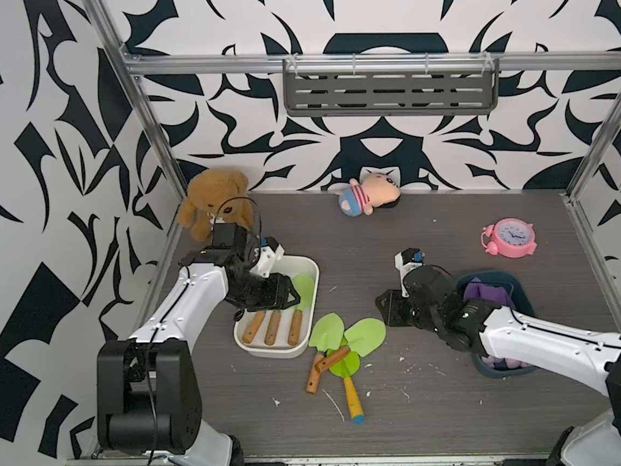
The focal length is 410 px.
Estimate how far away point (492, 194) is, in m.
1.237
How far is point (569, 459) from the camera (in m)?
0.636
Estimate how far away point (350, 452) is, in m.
0.793
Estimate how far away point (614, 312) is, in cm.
101.2
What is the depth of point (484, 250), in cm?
109.4
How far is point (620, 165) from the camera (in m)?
1.070
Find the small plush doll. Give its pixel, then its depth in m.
(378, 190), 1.134 m
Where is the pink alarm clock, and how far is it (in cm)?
(510, 236), 109.7 cm
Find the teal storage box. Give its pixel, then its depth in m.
(522, 300), 0.958 m
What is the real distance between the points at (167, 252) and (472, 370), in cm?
86.5
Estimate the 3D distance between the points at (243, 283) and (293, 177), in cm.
63.4
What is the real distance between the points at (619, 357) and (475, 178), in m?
0.830
